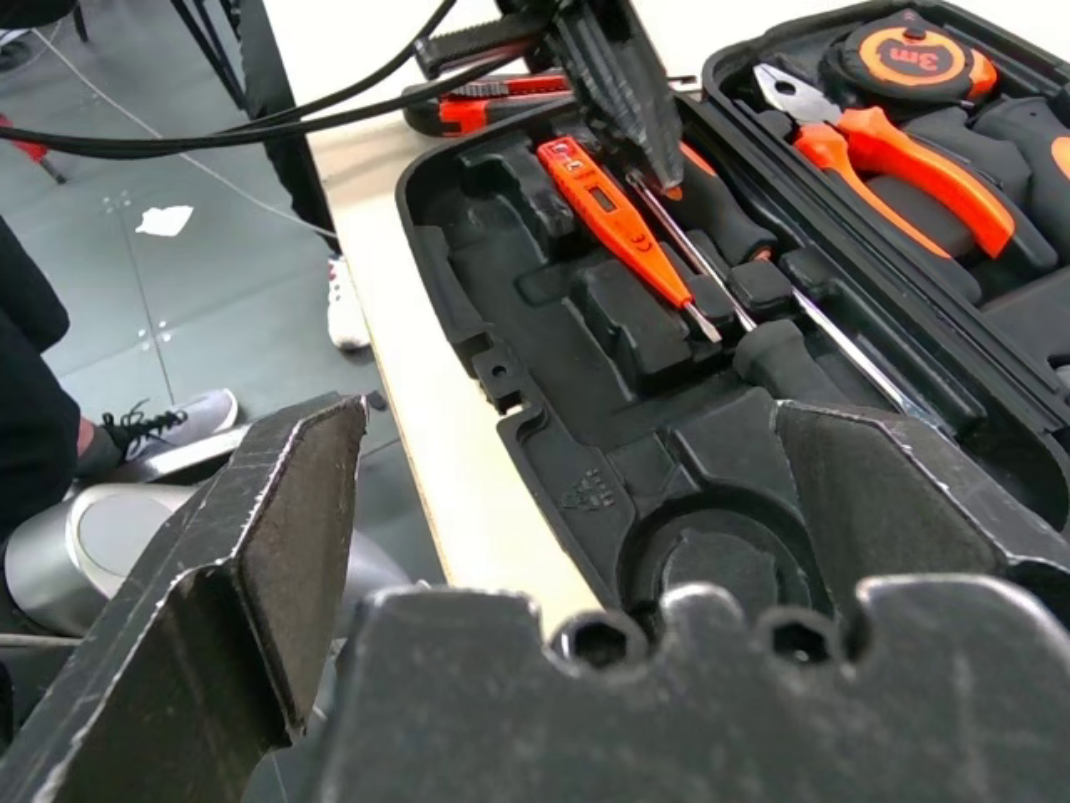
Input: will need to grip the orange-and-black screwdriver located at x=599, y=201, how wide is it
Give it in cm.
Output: 1.6 centimetres
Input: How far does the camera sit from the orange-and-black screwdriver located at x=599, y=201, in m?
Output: 0.253 metres
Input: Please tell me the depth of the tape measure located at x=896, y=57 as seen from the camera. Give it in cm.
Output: 28.7 centimetres
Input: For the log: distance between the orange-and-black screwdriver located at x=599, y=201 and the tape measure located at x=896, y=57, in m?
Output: 0.155 metres
